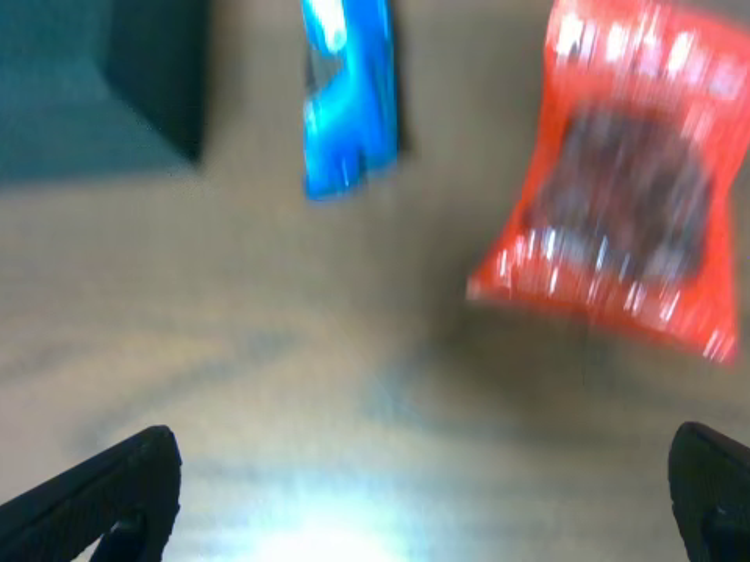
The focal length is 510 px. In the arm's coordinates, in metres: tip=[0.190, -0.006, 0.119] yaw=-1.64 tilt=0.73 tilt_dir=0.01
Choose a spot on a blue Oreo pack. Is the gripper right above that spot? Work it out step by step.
Blue Oreo pack: pixel (350, 103)
Spot straight below the gripper: (440, 447)
Error right in the picture ~ -0.036 m
Error up in the picture ~ 0.144 m
Picture right, in the arm's axes = (cos(yaw), sin(yaw)) = (cos(-1.64), sin(-1.64)) = (-0.069, -0.998)
Picture up, in the arm's axes = (-sin(yaw), cos(yaw)) = (0.998, -0.069)
Move = error right * picture right + error up * picture up = -0.036 * (-0.069, -0.998) + 0.144 * (0.998, -0.069) = (0.146, 0.026) m
New position = tip + move = (0.190, -0.006) + (0.146, 0.026) = (0.336, 0.020) m
Distance to move = sqrt(0.146**2 + 0.026**2) = 0.148 m
Lined up (within 0.02 m)? 0.148 >= 0.02, so no
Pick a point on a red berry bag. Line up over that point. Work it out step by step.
Red berry bag: pixel (611, 252)
Spot straight below the gripper: (440, 447)
Error right in the picture ~ 0.073 m
Error up in the picture ~ 0.078 m
Picture right, in the arm's axes = (cos(yaw), sin(yaw)) = (cos(-1.64), sin(-1.64)) = (-0.069, -0.998)
Picture up, in the arm's axes = (-sin(yaw), cos(yaw)) = (0.998, -0.069)
Move = error right * picture right + error up * picture up = 0.073 * (-0.069, -0.998) + 0.078 * (0.998, -0.069) = (0.073, -0.078) m
New position = tip + move = (0.190, -0.006) + (0.073, -0.078) = (0.263, -0.084) m
Distance to move = sqrt(0.073**2 + (-0.078)**2) = 0.107 m
Lined up already (within 0.02 m)? 0.107 >= 0.02, so no
